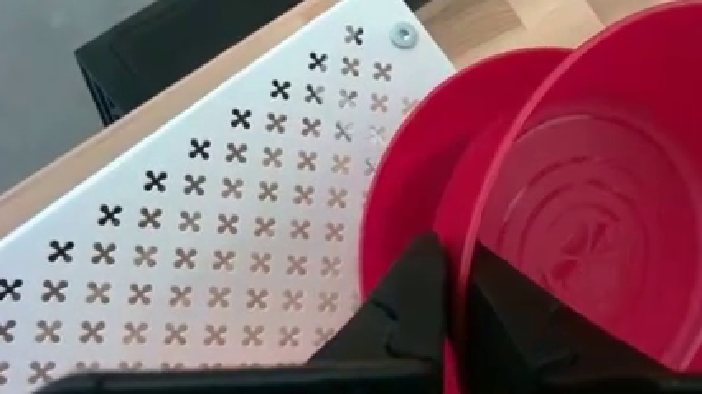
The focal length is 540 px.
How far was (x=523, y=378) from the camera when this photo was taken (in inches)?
2.48

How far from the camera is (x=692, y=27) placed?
0.114 metres

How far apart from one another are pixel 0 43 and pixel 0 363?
111.8 cm

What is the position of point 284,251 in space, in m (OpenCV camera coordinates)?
(-0.021, 0.017, 0.176)

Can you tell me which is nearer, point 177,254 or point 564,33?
point 177,254

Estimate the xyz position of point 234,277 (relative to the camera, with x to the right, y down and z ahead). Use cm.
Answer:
(-3.6, 2.5, 17.3)

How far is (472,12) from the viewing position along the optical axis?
0.341 meters

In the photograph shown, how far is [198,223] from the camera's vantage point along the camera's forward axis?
0.171m

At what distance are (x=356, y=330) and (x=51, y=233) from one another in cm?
12.9

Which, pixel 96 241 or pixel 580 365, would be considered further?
pixel 96 241

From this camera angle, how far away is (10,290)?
0.528 feet

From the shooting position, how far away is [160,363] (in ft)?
0.551

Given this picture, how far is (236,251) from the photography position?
0.569 feet

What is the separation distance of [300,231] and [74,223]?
0.065 m

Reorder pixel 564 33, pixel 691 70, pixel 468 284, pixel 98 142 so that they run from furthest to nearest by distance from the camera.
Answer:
pixel 564 33
pixel 98 142
pixel 691 70
pixel 468 284

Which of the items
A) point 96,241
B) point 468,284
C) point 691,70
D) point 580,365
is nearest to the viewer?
point 580,365

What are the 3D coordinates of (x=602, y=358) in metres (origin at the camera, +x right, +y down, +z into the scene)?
(0.029, 0.019, 0.059)

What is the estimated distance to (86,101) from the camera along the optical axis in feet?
3.560

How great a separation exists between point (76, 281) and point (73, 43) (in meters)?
1.082

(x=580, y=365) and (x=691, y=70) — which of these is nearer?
(x=580, y=365)

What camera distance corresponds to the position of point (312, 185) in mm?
179

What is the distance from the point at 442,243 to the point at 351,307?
84mm

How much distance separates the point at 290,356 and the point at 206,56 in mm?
523
